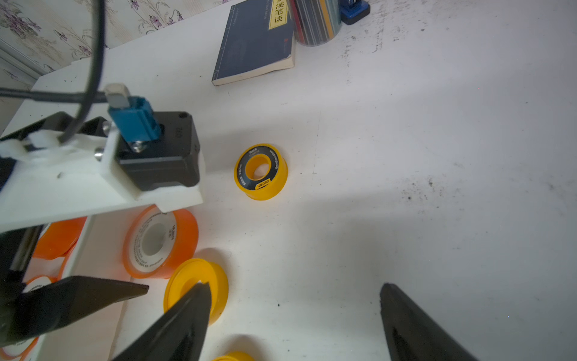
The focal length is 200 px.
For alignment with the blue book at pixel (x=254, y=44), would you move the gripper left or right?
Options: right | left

left

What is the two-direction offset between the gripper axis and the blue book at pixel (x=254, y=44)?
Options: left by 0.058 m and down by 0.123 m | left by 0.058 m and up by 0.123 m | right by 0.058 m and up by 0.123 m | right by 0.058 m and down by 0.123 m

left by 0.058 m and up by 0.123 m

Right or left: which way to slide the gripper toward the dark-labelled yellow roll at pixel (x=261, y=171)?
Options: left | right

left

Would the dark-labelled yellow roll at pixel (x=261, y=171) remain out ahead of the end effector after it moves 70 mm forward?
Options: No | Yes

Yes

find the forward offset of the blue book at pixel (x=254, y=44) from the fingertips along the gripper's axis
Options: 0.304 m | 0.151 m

0.304 m

